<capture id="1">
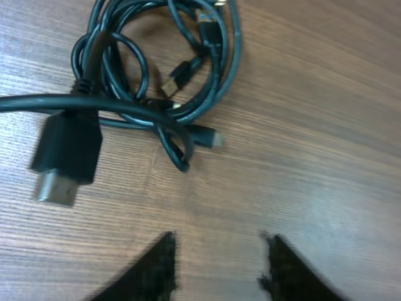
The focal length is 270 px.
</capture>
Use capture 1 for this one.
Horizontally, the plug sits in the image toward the left.
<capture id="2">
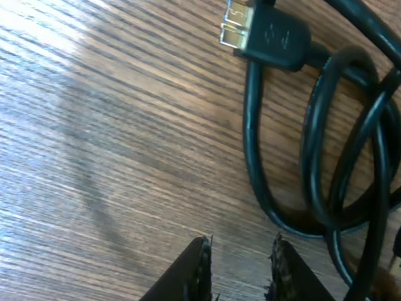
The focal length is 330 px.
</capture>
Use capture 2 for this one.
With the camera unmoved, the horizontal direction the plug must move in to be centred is left.
